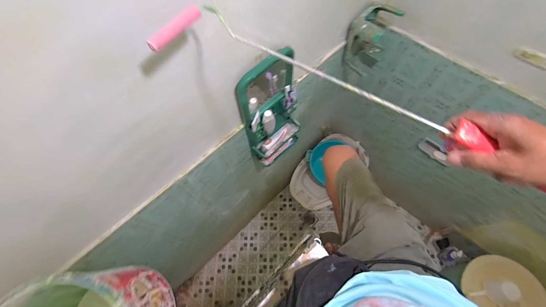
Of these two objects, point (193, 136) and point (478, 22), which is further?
point (478, 22)

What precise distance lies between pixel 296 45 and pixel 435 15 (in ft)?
2.333

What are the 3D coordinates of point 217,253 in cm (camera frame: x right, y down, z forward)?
(-50.9, 91.7, 219.6)

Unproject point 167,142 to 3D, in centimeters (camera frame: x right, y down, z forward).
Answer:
(-32.2, -3.4, 73.3)

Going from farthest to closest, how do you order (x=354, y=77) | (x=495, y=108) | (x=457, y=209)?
(x=457, y=209) > (x=354, y=77) > (x=495, y=108)

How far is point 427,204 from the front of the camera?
6.601 feet

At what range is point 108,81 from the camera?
21.44 inches

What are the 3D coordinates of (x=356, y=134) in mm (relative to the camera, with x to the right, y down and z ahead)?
(728, -168, 2100)

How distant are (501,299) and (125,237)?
7.061ft

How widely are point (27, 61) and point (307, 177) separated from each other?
1879 mm

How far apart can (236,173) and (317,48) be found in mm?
697

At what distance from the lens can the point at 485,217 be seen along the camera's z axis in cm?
165.1

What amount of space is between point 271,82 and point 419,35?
0.810m

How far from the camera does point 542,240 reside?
1.458m

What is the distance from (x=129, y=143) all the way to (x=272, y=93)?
568 mm

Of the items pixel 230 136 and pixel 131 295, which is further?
pixel 230 136

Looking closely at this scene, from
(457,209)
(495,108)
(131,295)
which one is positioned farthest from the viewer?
(457,209)

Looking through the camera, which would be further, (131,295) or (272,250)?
(272,250)

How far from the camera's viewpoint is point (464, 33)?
3.432ft

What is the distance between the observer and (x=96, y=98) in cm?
54.7

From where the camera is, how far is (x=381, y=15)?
122.0cm

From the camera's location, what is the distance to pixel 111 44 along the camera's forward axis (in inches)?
20.47

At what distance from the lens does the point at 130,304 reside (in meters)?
0.311
